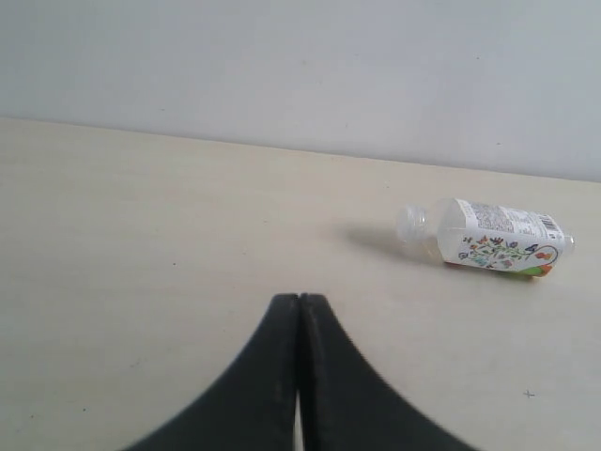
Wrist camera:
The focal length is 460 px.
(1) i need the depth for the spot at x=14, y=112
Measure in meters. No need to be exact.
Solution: Close to 0.57 meters.
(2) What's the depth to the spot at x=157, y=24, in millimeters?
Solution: Approximately 531 millimeters.
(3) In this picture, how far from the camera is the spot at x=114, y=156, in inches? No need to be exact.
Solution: That's 22 inches.
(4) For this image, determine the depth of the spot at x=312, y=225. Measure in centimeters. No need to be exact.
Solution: Roughly 52 centimeters.
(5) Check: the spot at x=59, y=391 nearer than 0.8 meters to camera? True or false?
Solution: true
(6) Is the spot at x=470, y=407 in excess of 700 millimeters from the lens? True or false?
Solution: false
